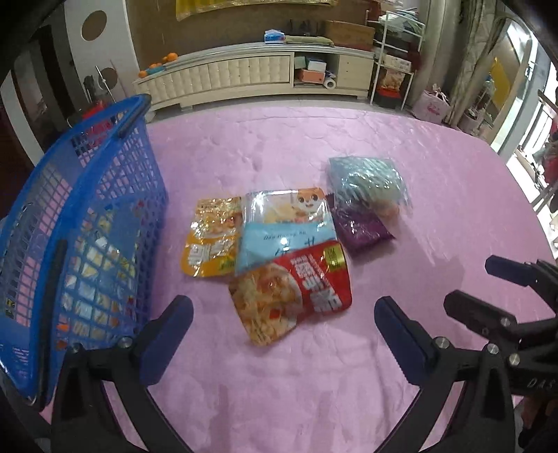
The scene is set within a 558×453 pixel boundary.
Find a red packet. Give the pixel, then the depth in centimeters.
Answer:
(296, 296), 15.4 centimeters

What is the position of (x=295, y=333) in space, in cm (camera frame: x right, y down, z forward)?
(1.1, 8.0, 15.8)

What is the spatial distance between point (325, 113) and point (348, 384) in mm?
401

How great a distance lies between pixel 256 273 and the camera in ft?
0.49

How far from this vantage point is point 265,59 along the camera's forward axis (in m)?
1.04

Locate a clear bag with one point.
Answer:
[370, 185]

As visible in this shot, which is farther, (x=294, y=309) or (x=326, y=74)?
(x=326, y=74)

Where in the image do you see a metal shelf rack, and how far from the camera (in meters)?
(394, 66), 0.998 meters

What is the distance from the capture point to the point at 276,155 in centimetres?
27.3

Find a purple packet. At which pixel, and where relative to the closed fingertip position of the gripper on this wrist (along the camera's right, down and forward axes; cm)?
(359, 227), offset (7.7, -4.1, 7.1)

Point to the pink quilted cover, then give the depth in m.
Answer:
(296, 401), 0.127 m

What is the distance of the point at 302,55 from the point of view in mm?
1072

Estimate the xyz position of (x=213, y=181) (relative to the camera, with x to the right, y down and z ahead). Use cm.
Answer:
(-8.4, -6.4, 24.8)

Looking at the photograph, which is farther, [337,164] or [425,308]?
[337,164]

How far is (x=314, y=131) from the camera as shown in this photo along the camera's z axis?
30.7 centimetres

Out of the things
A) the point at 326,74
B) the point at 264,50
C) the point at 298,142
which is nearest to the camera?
the point at 298,142

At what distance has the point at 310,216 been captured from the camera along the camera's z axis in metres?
0.18

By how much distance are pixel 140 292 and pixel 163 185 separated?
127mm

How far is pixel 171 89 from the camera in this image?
42.71 inches

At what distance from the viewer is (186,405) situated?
119mm

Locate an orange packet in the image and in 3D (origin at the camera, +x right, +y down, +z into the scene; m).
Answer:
(213, 240), at (-0.066, 0.007, 0.197)

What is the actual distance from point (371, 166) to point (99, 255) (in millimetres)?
254

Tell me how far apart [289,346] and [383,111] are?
1662 mm
